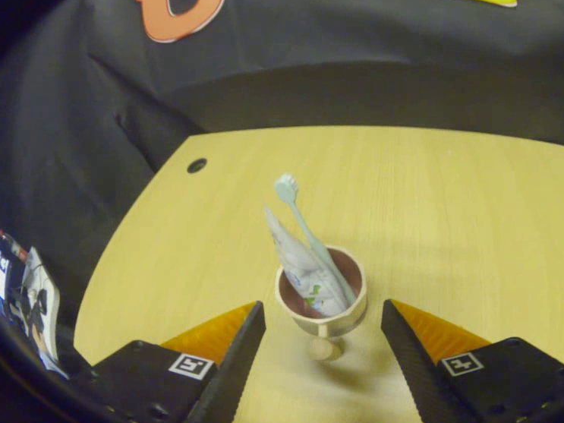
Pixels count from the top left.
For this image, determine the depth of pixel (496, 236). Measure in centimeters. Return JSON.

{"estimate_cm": 24.7}

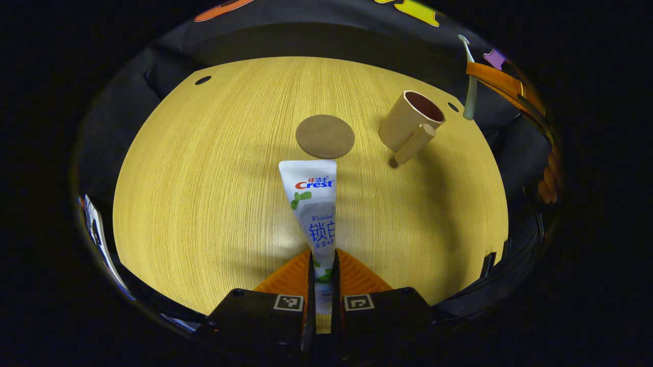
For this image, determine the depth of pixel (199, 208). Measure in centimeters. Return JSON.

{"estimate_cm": 17.5}

